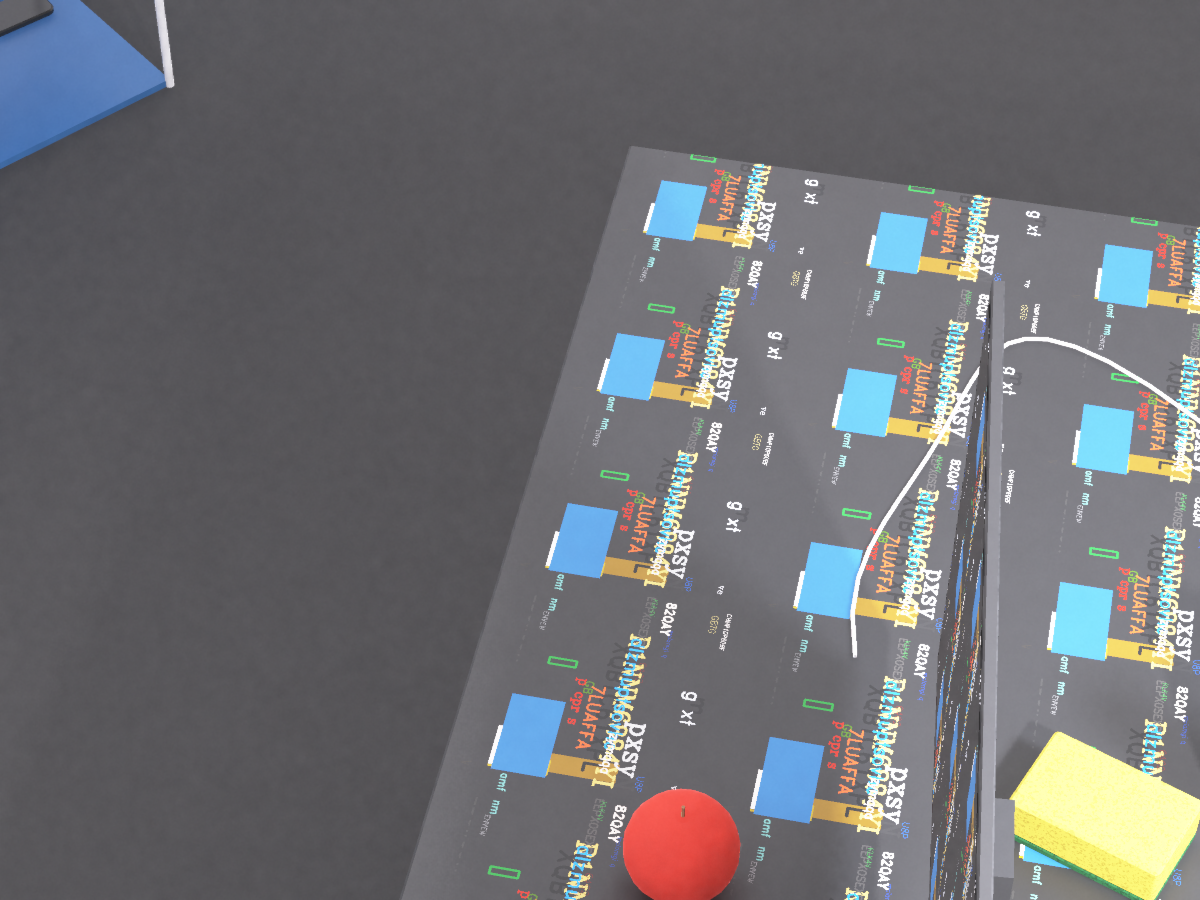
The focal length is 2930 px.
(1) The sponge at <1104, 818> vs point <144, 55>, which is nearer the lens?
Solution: The sponge at <1104, 818> sits closer.
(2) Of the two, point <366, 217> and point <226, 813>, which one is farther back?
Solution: point <366, 217>
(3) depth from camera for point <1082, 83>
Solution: Depth: 3.58 meters.
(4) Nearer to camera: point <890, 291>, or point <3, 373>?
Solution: Point <890, 291> is closest.
